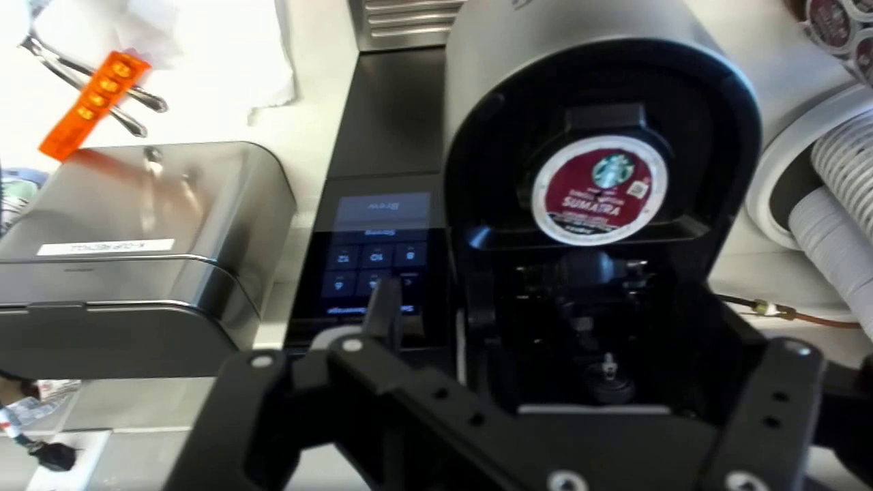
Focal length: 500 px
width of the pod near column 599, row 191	51 millimeters
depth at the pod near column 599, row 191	189 millimeters
